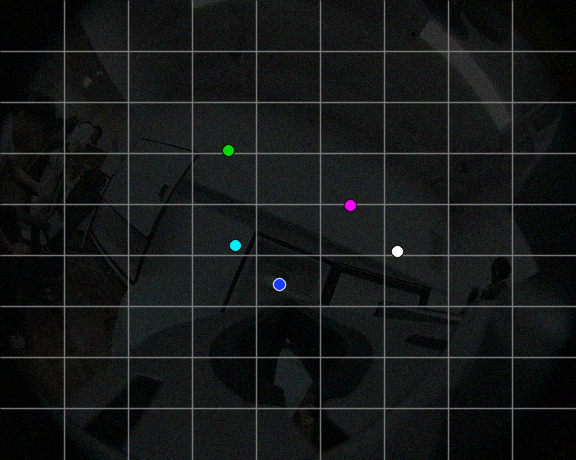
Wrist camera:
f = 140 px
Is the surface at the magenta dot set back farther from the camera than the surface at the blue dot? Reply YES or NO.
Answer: YES
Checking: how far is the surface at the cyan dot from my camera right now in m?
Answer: Close to 1.16m.
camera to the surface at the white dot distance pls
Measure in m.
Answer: Its depth is about 1.22m.
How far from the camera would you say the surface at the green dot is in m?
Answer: The camera is 1.21m from the surface at the green dot.
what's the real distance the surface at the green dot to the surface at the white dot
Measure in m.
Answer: ~2.07m
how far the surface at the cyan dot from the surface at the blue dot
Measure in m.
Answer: Close to 0.69m.
